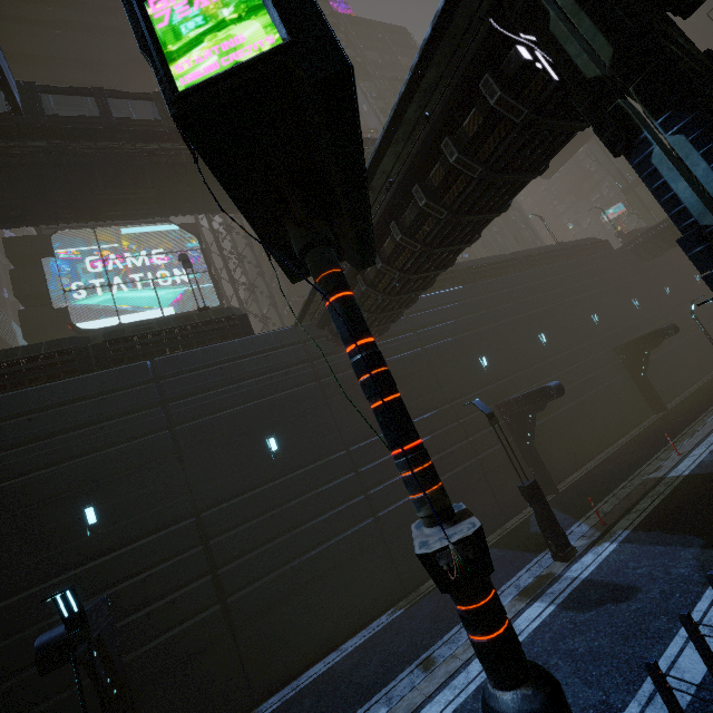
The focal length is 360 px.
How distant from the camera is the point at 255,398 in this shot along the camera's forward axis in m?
14.4

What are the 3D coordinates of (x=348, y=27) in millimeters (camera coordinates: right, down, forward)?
(-1179, -46460, 50312)

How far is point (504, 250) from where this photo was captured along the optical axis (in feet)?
132

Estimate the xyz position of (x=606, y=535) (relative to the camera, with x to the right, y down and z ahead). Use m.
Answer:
(8.26, 5.91, 11.77)

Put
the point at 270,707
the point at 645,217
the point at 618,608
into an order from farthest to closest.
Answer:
the point at 645,217 > the point at 270,707 > the point at 618,608

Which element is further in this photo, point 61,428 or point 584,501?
point 584,501

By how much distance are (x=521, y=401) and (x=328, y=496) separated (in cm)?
1023

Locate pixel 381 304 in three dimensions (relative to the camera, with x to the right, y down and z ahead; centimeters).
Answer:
(93, -193, 1329)

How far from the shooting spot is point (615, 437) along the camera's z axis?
21438 millimetres

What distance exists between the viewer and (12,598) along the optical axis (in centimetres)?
989

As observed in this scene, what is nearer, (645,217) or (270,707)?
(270,707)

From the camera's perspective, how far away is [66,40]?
102 feet

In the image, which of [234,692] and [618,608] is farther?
[234,692]

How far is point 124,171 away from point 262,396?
14.2 meters

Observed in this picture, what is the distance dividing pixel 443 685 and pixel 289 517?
6797mm

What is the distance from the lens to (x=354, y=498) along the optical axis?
14.4 m

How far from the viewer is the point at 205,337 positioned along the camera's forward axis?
49.6 ft

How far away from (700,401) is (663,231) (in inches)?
585

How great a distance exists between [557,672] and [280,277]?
2835cm

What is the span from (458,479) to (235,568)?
9829mm

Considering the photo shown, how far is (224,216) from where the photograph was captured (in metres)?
35.5

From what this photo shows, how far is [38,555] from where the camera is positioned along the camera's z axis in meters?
10.5

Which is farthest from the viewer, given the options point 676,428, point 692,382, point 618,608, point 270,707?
point 692,382
